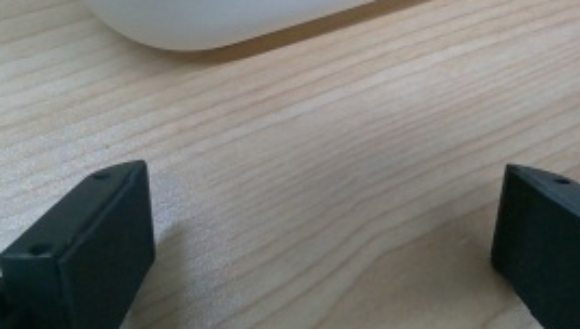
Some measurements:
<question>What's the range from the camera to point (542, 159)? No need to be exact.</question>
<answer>12 cm</answer>
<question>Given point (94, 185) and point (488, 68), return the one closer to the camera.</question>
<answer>point (94, 185)</answer>
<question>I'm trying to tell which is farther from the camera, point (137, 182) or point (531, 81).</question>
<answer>point (531, 81)</answer>
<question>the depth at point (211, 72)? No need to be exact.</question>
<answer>13 cm</answer>
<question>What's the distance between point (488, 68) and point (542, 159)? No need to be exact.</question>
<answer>3 cm</answer>
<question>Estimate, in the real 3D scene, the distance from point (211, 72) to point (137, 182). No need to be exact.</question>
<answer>5 cm</answer>
